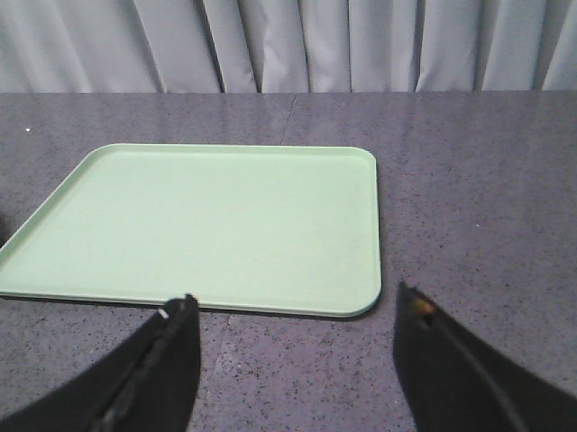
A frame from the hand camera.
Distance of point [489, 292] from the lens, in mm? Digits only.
381
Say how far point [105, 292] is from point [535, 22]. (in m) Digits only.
0.678
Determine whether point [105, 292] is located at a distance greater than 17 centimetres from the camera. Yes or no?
Yes
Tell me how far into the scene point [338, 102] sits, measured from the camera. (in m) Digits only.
0.701
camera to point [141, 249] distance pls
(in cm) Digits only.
44.5
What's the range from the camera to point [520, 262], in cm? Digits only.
40.7
